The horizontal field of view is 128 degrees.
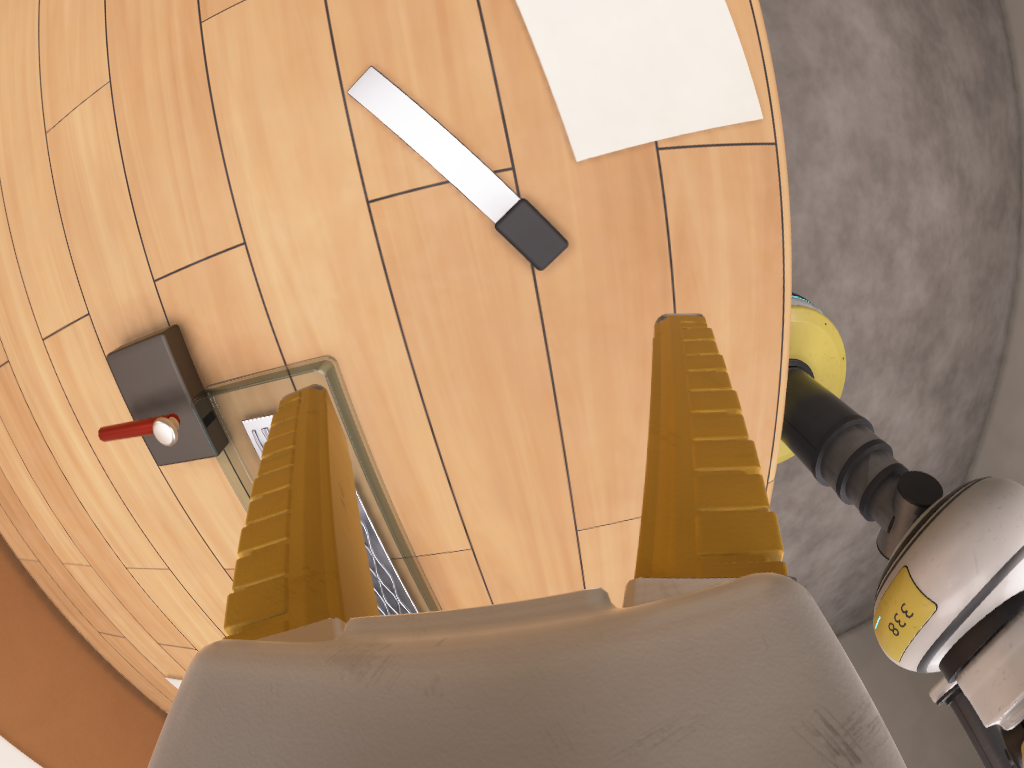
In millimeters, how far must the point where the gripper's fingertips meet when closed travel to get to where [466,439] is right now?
276

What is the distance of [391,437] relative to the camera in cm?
43.2

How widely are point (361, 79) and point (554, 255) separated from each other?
214 mm

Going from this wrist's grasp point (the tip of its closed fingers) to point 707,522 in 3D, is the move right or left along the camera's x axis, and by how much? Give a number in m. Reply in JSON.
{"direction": "right", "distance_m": 0.039}

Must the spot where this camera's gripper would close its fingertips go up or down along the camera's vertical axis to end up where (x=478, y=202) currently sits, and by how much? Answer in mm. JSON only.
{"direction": "up", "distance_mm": 142}

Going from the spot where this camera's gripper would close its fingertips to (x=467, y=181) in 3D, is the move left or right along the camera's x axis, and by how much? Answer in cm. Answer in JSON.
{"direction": "left", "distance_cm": 2.8}

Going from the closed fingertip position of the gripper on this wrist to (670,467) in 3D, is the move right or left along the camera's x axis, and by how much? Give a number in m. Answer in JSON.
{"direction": "right", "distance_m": 0.038}

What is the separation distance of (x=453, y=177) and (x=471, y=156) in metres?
0.022

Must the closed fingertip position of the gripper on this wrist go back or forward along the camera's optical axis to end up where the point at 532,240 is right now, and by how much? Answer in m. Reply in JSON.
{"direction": "forward", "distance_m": 0.183}

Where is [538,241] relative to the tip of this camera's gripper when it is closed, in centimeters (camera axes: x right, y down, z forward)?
(2.8, -11.2, 18.3)

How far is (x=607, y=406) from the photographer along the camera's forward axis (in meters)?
0.428

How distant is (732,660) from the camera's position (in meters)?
0.036

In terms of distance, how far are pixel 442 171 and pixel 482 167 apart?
1.24 inches

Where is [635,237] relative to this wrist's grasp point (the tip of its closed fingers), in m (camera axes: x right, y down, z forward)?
(0.111, -0.122, 0.193)

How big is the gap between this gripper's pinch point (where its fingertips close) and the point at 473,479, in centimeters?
30.6

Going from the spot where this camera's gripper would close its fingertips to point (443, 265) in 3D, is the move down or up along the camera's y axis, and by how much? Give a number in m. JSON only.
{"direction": "up", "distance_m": 0.097}

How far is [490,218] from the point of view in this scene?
348 millimetres

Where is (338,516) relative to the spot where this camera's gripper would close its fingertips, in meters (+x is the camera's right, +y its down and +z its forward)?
(-0.033, 0.031, -0.071)

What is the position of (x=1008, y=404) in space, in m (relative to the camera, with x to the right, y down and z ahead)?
(2.420, 0.100, 1.286)

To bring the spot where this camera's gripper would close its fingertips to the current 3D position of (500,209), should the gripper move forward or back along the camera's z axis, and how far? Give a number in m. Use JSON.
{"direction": "forward", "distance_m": 0.177}
